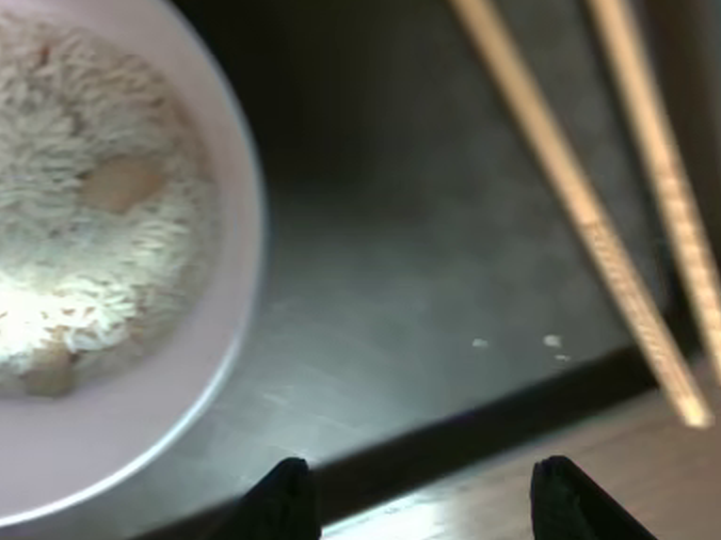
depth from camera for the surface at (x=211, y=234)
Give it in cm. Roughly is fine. 17cm
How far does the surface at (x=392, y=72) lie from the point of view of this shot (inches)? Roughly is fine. 7in
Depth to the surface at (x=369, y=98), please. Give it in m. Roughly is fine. 0.17m
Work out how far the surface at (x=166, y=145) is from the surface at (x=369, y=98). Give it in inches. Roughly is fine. 2in
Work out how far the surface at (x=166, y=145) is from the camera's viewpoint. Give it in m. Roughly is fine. 0.16m
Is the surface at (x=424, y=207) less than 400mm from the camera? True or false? True
